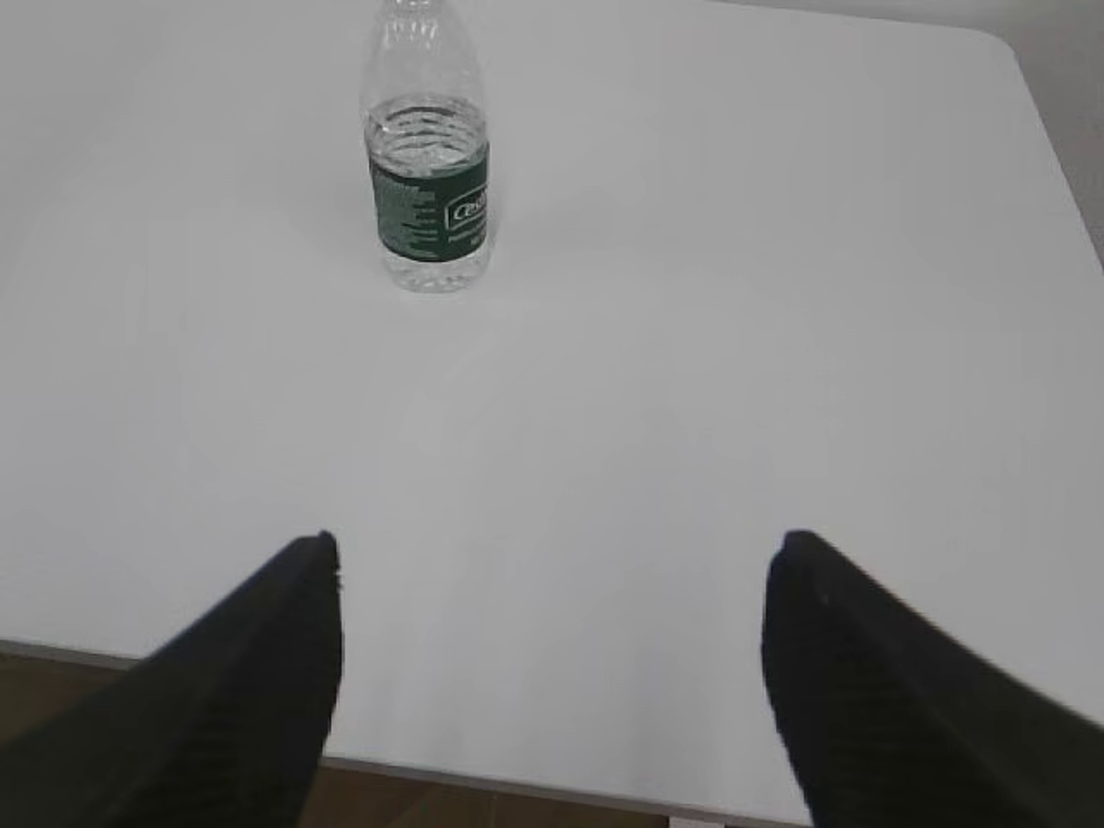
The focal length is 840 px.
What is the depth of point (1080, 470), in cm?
41.8
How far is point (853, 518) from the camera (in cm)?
39.3
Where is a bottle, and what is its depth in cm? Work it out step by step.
Pixel: (423, 119)
Edges: (368, 151), (487, 137)
Apparent size = sqrt((487 - 368)^2 + (151 - 137)^2) = 120 px
Actual size: about 5.6 cm
Depth = focal length * actual size / apparent size = 840 * 5.6 / 120 = 39.2 cm
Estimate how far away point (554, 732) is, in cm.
32.7
